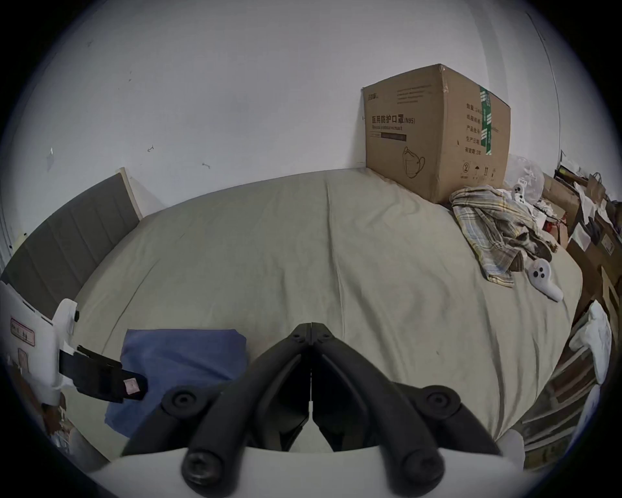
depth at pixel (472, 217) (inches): 15
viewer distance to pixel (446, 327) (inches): 8
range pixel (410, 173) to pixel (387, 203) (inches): 10
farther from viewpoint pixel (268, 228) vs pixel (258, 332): pixel (268, 228)
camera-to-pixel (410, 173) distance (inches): 25
